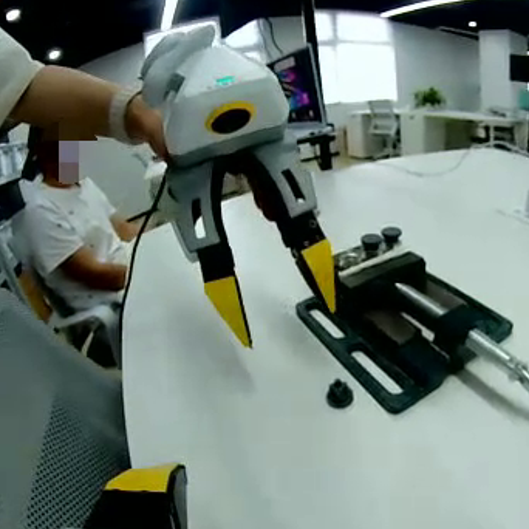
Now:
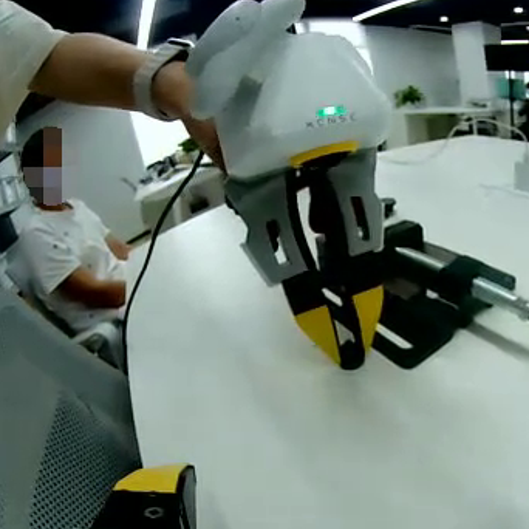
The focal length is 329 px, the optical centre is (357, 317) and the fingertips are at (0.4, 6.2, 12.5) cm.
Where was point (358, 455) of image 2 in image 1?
[339, 492]
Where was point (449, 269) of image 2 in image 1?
[446, 318]
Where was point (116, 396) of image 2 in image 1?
[110, 403]
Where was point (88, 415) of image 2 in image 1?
[83, 418]
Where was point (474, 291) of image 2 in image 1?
[468, 343]
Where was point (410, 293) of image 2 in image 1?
[405, 337]
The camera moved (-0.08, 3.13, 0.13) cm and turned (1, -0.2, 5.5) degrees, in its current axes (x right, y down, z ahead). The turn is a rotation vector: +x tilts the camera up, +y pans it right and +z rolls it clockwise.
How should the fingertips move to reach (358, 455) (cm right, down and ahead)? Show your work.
In image 1: (339, 492)
Lens distortion: too large to triangulate
Depth by eye: about 16.5 cm
Right of the camera: about 0.0 cm
Down from the camera: about 7.4 cm
From the fingertips = (right, down, depth) - fingertips = (0.0, 7.4, 16.5) - (0.4, 6.2, 12.5) = (-0.4, 1.2, 4.0) cm
Between the fingers? no
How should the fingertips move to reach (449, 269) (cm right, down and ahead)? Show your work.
In image 1: (446, 318)
Lens distortion: small
Without the rotation = (446, 318) rotated by (-1, 0.2, -5.5) degrees = (447, 315)
Disparity in y = 315 - 269 = 46 px
Pixels from centre = 315 - 317 = -2 px
Depth = (focal length * move down - pixels from centre * move ahead) / disparity = (329 * 3.13 - (-2) * 0.13) / 46 = (1029.77 - (-0.26)) / 46 = 1030.03 / 46 = 22.4 cm
Right of the camera: about 6.5 cm
Down from the camera: about -3.4 cm
From the fingertips = (right, down, depth) - fingertips = (6.5, -3.4, 22.4) - (0.4, 6.2, 12.5) = (6.1, -9.6, 9.9) cm
Between the fingers? no
